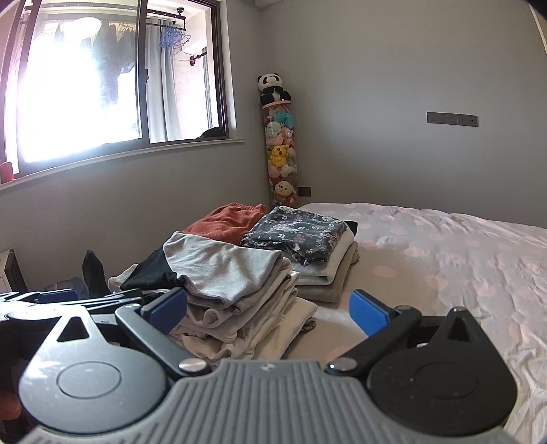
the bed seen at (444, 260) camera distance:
640 mm.
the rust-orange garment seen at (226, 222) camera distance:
754 mm.
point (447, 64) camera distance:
1254 mm.
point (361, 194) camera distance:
2016 mm.
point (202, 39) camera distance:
2214 mm.
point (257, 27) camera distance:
1931 mm.
